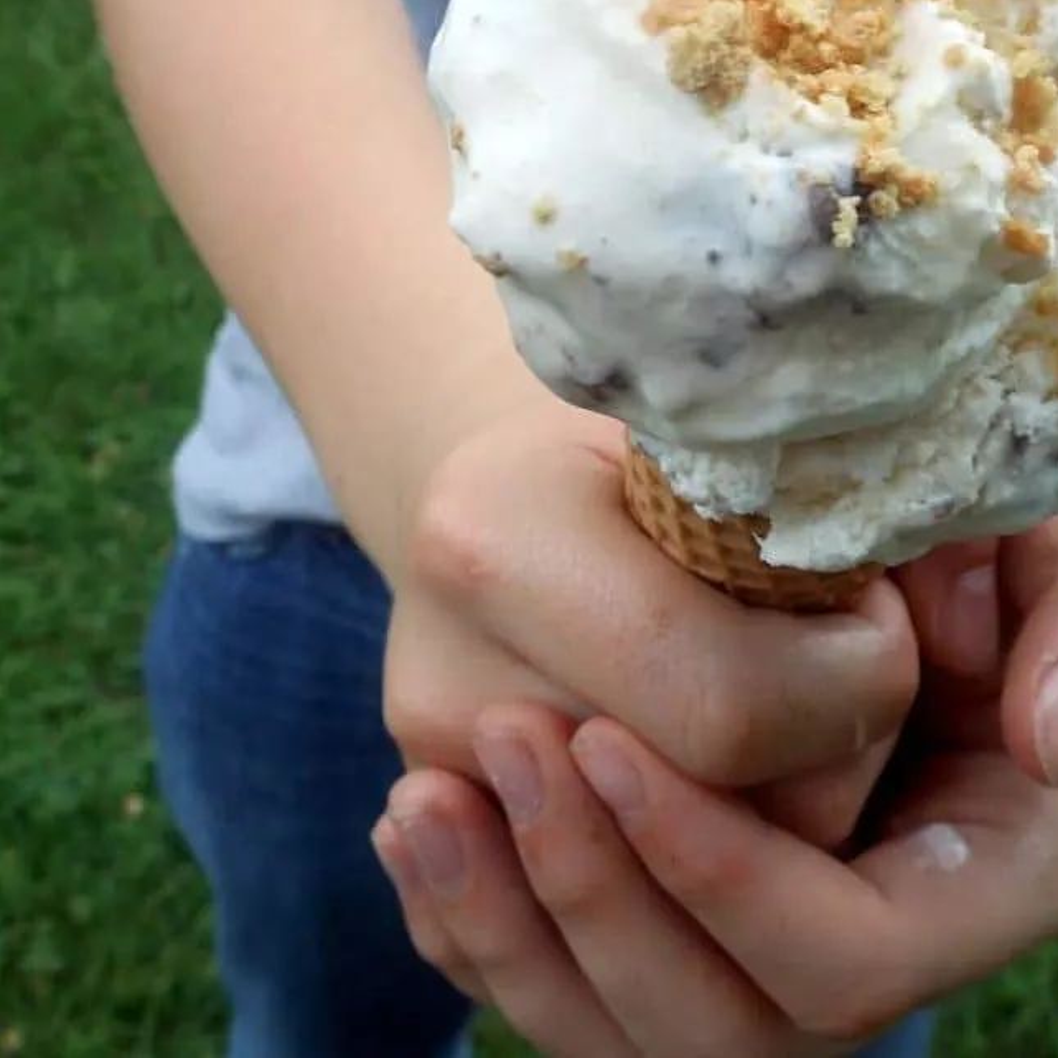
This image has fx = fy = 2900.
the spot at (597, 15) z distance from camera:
13.8 in
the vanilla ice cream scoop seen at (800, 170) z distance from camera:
13.5 in
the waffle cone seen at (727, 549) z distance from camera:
16.2 in
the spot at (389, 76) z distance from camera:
18.9 in
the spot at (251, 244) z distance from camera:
18.8 in
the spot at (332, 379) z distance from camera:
18.4 in
